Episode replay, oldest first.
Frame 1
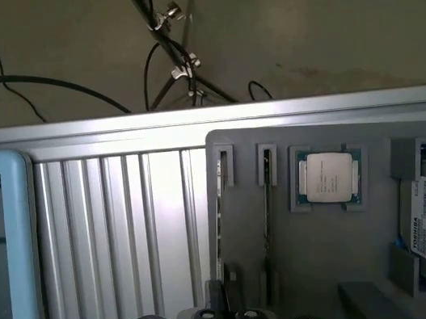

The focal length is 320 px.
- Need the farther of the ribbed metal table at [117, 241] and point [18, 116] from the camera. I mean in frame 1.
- Point [18, 116]
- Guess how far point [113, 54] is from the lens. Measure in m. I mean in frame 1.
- 1.172 m
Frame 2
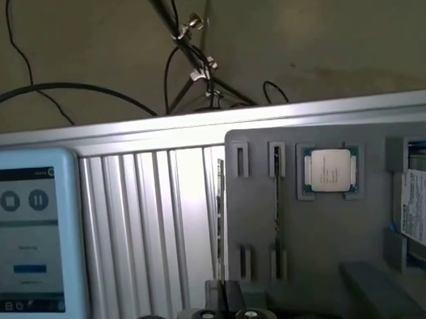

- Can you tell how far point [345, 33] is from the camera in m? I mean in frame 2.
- 1.186 m
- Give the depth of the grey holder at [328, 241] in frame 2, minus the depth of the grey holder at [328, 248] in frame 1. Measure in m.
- 0.048 m
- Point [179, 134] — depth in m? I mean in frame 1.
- 0.298 m
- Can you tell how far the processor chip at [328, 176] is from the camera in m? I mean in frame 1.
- 0.274 m
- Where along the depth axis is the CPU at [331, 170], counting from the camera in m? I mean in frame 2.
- 0.321 m
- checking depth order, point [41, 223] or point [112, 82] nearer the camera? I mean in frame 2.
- Point [41, 223]
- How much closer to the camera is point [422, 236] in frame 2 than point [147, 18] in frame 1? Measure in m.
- 0.168 m
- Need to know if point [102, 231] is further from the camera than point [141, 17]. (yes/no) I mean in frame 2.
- No
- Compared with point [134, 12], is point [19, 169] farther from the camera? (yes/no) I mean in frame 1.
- No
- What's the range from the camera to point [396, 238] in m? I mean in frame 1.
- 0.288 m
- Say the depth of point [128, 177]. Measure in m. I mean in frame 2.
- 0.360 m
